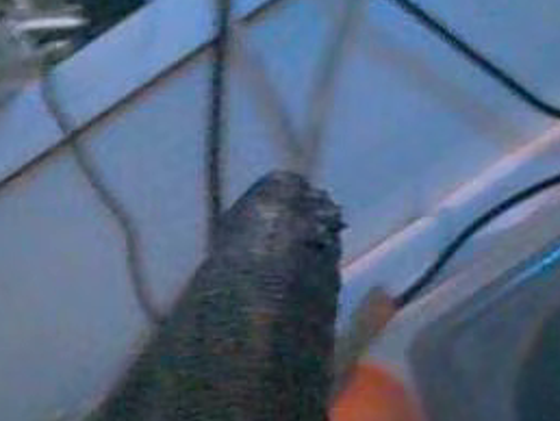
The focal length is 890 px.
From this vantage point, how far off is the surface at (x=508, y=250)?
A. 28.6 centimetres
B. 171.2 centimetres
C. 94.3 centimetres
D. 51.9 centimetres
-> D.
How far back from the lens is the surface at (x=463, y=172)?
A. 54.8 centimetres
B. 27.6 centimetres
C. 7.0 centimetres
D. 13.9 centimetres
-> A.
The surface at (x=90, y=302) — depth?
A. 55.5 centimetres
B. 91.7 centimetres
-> A.
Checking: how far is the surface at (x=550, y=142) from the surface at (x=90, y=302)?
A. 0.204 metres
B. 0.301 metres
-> B.
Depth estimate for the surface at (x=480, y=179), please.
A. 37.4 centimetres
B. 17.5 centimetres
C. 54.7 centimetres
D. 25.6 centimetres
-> C.
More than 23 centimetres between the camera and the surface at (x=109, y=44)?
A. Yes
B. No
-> A.
